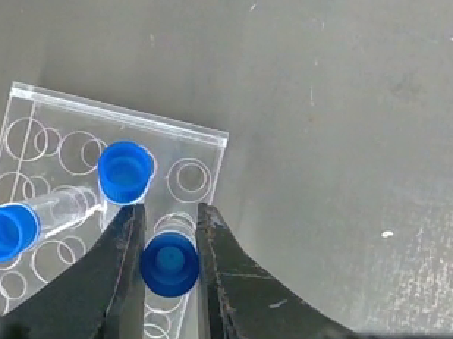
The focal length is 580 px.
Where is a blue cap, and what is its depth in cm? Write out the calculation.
Position in the image: (125, 165)
Edges: (98, 173), (151, 173)
Size in the image = 151 - 98 = 53 px
True size: about 1.3 cm
Distance from the camera = focal length * true size / size in the image = 580 * 1.3 / 53 = 14.2 cm
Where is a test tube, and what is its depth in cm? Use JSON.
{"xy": [8, 228], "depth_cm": 13.6}
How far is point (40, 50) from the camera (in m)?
0.23
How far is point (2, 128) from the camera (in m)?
0.23
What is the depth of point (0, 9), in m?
0.23
